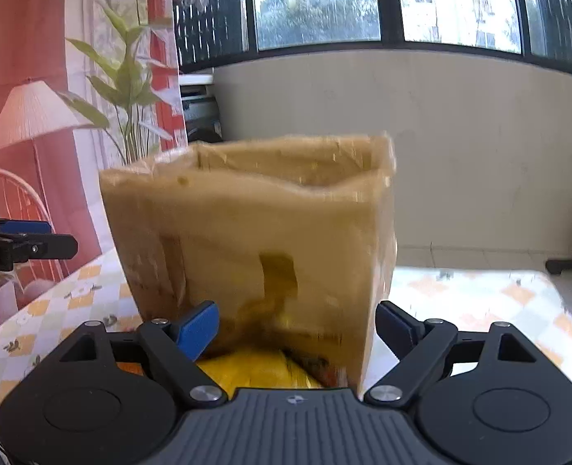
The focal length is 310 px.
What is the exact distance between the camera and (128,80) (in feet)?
2.146

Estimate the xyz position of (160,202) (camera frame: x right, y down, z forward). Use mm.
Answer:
(-110, -26, 253)

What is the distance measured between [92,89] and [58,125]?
0.127 m

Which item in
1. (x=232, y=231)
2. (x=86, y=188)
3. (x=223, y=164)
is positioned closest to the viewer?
(x=232, y=231)

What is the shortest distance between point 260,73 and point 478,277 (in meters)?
1.346

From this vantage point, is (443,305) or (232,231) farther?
(443,305)

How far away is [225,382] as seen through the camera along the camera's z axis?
0.210 m

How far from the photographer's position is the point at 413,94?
3.936 feet

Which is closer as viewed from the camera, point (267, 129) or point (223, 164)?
point (223, 164)

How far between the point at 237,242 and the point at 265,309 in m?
0.060

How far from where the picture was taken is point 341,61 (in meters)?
1.238

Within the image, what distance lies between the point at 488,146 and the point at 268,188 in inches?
55.47

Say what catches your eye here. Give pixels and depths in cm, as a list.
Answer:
- tablecloth (482, 308): 36.6 cm
- yellow snack packet (256, 370): 21.8 cm

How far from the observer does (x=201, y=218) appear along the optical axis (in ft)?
0.782

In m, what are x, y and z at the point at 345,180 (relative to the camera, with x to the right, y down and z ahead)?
(0.075, -0.067, 0.381)

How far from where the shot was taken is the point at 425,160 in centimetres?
130.5

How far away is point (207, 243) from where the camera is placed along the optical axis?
24.8cm

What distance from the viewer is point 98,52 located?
1.791 ft
